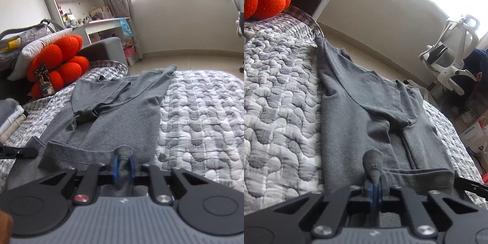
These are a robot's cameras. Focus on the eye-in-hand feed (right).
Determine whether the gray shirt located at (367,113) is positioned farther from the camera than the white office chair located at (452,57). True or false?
False.
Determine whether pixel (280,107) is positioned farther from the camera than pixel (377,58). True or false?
False.
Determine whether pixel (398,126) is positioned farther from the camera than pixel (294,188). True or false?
True.
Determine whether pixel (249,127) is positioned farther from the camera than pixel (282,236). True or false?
True.
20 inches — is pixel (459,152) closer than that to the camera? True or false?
True.
